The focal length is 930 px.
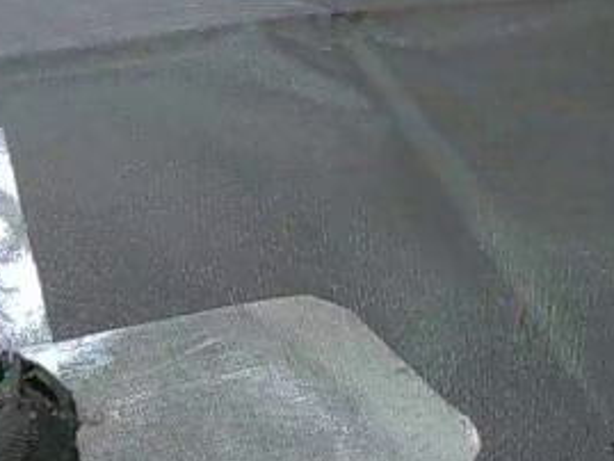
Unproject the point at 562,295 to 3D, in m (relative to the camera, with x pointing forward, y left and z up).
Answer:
(0.183, -0.050, -0.013)

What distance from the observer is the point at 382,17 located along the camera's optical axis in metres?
0.242

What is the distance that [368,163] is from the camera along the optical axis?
0.667ft

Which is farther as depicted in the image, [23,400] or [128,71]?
[128,71]

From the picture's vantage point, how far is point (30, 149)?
195 mm

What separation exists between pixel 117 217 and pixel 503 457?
86 mm

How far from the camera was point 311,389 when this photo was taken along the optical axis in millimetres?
158

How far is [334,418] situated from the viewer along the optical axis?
0.154 meters

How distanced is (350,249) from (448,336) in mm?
27

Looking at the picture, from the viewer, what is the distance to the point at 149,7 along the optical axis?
23.4 centimetres

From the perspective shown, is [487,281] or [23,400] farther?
[487,281]

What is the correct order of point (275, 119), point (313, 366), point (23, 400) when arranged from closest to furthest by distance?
point (23, 400)
point (313, 366)
point (275, 119)

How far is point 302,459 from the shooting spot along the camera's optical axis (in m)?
0.147

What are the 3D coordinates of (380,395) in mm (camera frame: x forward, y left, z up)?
(159, -13, -29)

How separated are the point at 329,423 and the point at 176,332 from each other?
3.2 cm

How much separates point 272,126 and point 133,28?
0.046 m

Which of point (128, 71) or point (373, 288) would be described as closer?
point (373, 288)

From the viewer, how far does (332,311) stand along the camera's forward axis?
172 millimetres

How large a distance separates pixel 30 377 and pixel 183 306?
6.8cm

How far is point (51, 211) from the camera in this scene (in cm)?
18.4

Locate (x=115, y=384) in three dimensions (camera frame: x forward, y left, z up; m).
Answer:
(0.155, 0.032, -0.026)

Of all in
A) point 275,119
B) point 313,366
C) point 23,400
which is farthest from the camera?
point 275,119

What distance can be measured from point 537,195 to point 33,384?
13.1cm
